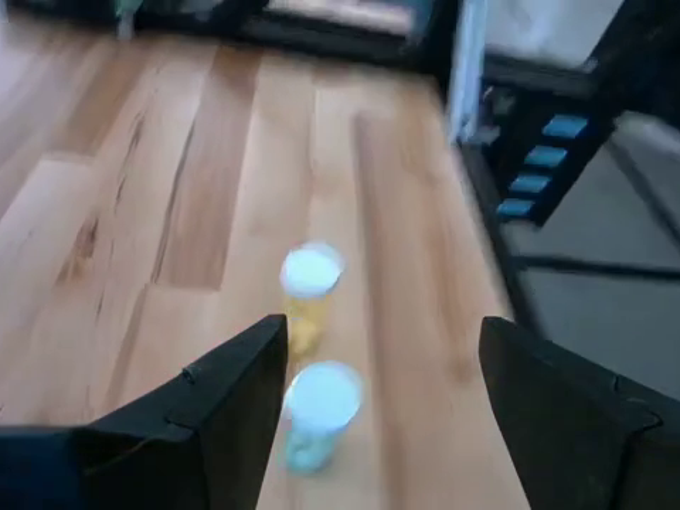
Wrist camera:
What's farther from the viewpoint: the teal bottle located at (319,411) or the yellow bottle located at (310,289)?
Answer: The yellow bottle
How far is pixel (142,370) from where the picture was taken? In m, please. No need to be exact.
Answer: About 0.23 m
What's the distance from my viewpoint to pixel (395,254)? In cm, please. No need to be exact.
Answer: About 31 cm
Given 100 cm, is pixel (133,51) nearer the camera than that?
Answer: Yes
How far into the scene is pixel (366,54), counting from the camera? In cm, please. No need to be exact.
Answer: About 48 cm
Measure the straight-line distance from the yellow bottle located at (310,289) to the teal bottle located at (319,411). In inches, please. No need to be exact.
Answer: About 2 in
